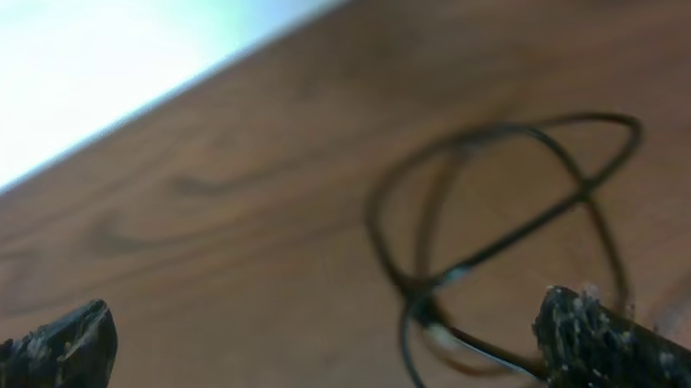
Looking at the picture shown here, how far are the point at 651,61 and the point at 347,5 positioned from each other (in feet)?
0.67

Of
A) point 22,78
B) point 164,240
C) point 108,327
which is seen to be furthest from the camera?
point 164,240

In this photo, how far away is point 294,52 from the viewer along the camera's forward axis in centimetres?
31.5

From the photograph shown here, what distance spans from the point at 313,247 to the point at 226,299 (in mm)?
71

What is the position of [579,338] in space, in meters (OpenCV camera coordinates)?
(0.044, 0.027, 0.083)

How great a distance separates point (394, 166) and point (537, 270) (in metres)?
0.11

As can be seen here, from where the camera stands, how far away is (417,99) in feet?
0.96

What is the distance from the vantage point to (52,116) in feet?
0.94

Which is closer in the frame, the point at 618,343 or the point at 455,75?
the point at 618,343

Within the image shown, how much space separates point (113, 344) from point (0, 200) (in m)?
0.34

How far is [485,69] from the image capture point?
29.1 cm

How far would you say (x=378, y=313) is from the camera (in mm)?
271

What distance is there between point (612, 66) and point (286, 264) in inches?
9.72

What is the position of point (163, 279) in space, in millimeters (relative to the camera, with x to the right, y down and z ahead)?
(-132, 62, 296)

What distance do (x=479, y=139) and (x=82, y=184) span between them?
30.2cm

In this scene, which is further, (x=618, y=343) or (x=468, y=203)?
(x=468, y=203)

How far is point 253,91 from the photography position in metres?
0.31

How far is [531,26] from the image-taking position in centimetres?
29.1

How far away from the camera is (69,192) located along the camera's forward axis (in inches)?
12.67

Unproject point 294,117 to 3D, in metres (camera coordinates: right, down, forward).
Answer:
(-0.038, -0.056, 0.305)

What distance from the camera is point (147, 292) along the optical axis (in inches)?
11.66

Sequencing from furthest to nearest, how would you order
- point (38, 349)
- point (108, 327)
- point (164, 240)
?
point (164, 240) → point (108, 327) → point (38, 349)

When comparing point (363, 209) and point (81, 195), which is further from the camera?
point (81, 195)
